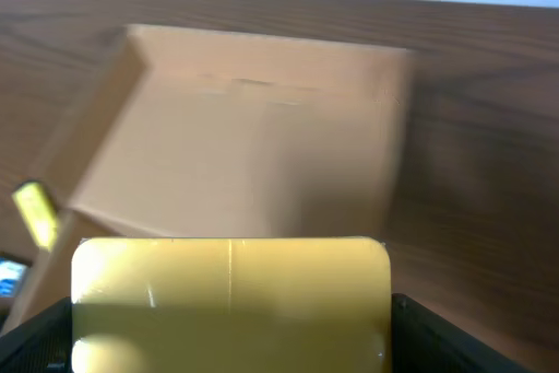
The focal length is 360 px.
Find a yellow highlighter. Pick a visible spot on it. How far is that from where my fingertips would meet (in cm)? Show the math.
Where the fingertips would meet: pixel (227, 325), depth ~ 9.5 cm
Yellow highlighter: pixel (38, 213), depth ~ 35.8 cm
Ahead = object depth - fingertip depth = 35.8 - 9.5 = 26.3 cm
Right of the fingertips ~ -19.2 cm
Down from the fingertips ~ -1.6 cm
Distance = sqrt(ahead**2 + right**2 + down**2) = sqrt(26.3**2 + (-19.2)**2 + (-1.6)**2) = 32.6 cm
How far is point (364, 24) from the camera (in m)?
0.372
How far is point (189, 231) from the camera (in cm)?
22.3
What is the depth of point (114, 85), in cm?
26.2
